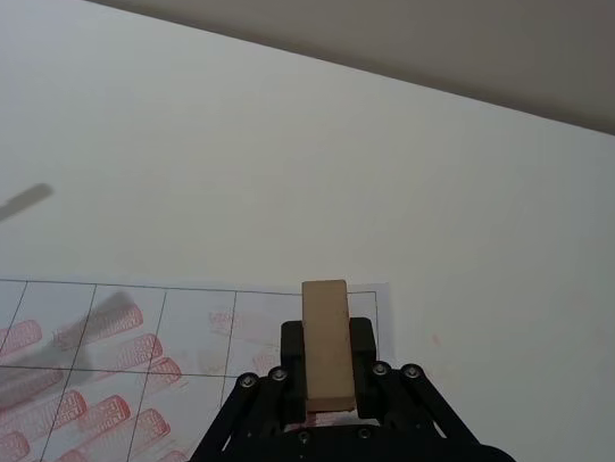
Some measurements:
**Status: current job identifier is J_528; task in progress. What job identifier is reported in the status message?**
The reported job identifier is J_528.

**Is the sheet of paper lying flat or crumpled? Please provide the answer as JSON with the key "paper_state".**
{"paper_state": "flat"}

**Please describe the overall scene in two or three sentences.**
A black gripper holds a tan rectangular block above a white surface. Beneath it lies a white sheet with a printed grid, marked with numerous red stamped impressions, mostly towards the left. Shadows fall across the left side of the scene.

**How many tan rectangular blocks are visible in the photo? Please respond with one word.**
One

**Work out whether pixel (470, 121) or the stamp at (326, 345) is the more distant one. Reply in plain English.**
Between pixel (470, 121) and the stamp at (326, 345), the one lying at greater depth is pixel (470, 121).

